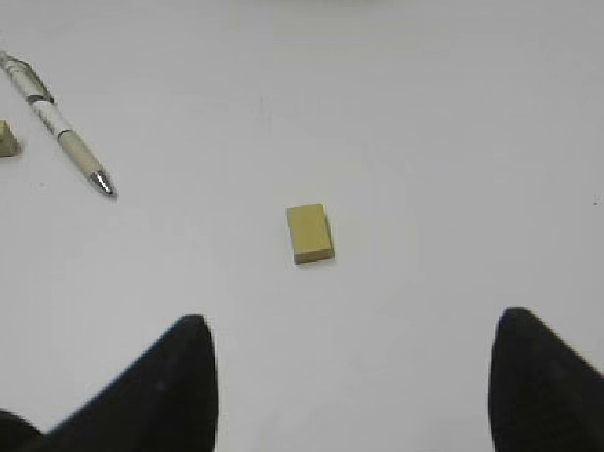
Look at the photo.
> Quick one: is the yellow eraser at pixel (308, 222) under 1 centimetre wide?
No.
